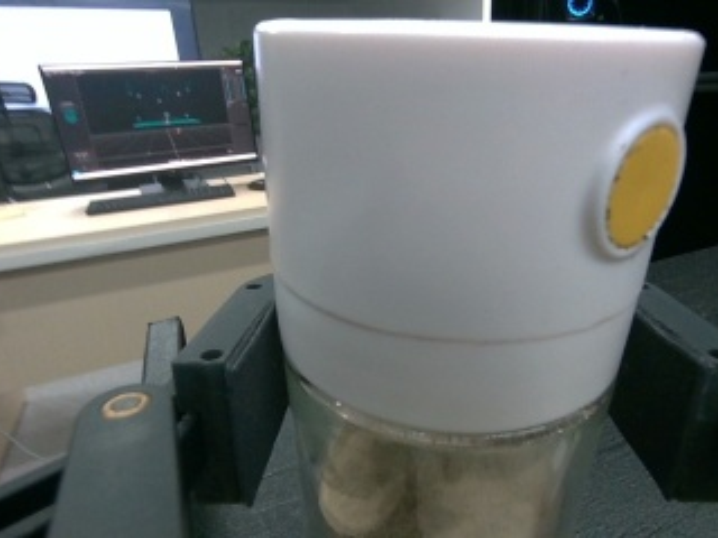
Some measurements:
At which pixel can you see the jar, and how far away, in cm? Write "NOT_FOUND" for anything that's not in the picture.
(456,279), 5.5 centimeters
Need depth of the spot at pixel (95,292) from the camera. Tell me briefly.
Maybe 126.1 centimeters.
What's the z-distance of the spot at pixel (131,32) from the camera? Tell me briefly.
Estimated at 306.2 centimeters.
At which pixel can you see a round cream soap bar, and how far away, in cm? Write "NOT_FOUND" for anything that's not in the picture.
NOT_FOUND
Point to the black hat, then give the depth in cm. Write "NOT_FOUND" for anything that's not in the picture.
NOT_FOUND
